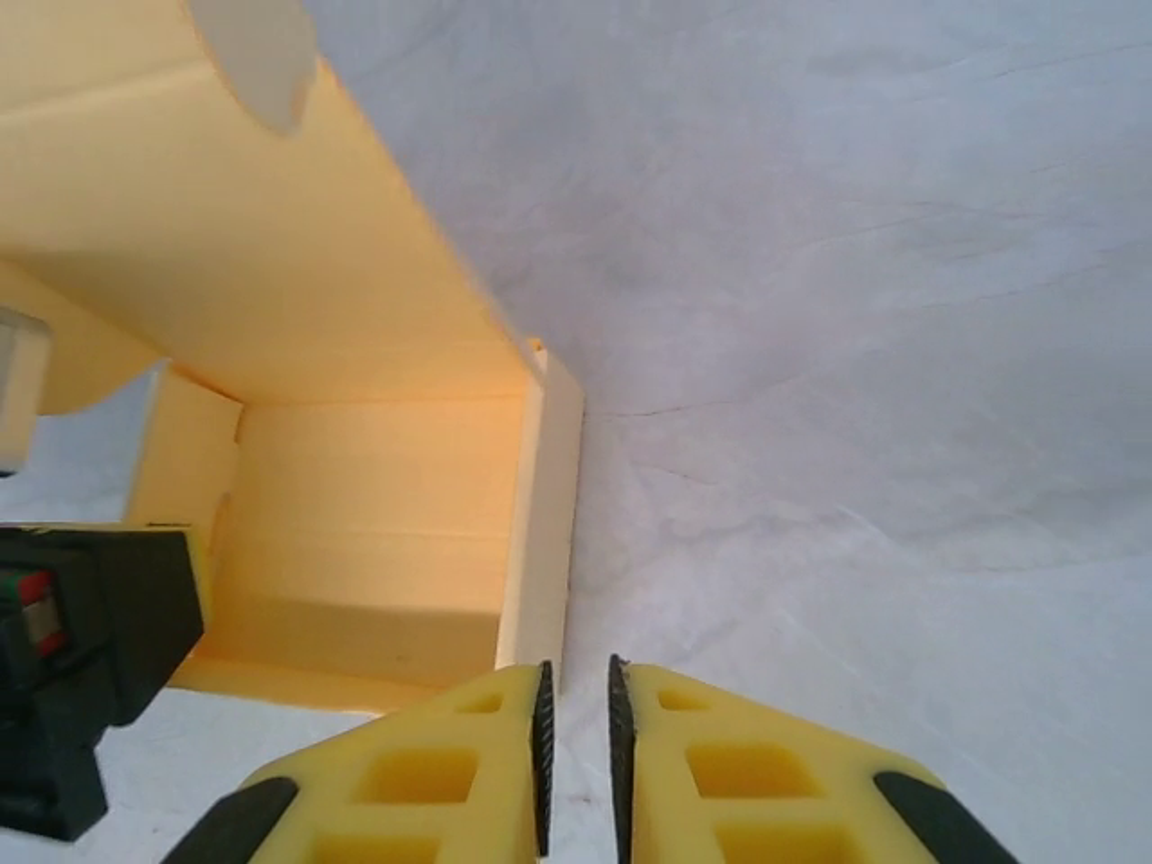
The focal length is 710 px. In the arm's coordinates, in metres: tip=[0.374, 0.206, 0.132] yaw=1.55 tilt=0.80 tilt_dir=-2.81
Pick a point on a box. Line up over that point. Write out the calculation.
Box: at (366, 445)
Going straight down, the gripper lands at: (719, 663)
Gap right in the picture ≈ -0.125 m
Gap up in the picture ≈ 0.077 m
Picture right, in the arm's axes = (cos(yaw), sin(yaw)) = (cos(1.55), sin(1.55)) = (0.021, 1.000)
Picture up, in the arm's axes = (-sin(yaw), cos(yaw)) = (-1.000, 0.021)
Move = gap right × picture right + gap up × picture up = -0.125 × (0.021, 1.000) + 0.077 × (-1.000, 0.021) = (-0.080, -0.123) m
Goal = tip + move = (0.374, 0.206) + (-0.080, -0.123) = (0.294, 0.083) m
Distance to move = √((-0.080)² + (-0.123)²) = 0.147 m
Lined up to begin with (within 0.02 m)? 0.147 ≥ 0.02, so no
